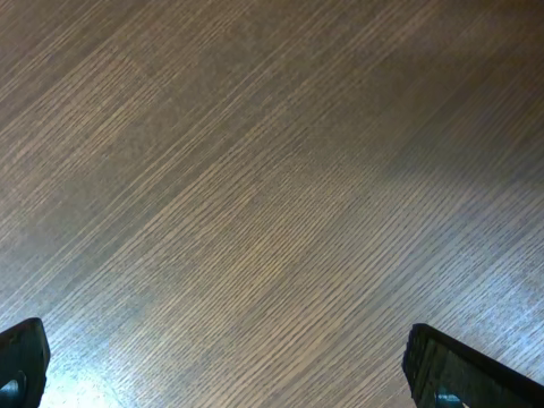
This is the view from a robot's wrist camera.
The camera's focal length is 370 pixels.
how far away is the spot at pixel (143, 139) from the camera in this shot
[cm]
24.8 cm from the camera.

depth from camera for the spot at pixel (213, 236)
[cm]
Roughly 24.6 cm from the viewpoint.

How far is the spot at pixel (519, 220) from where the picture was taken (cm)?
Roughly 25.8 cm.

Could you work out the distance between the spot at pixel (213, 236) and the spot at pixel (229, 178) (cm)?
Best guess: 4.1 cm.

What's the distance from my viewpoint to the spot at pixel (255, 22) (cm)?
It's 25.7 cm away.

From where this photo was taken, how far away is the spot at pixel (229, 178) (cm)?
The spot at pixel (229, 178) sits about 24.9 cm away.

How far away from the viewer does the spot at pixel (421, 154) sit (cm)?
Its depth is about 25.7 cm.

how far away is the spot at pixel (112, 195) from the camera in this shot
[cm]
Somewhere near 24.4 cm.

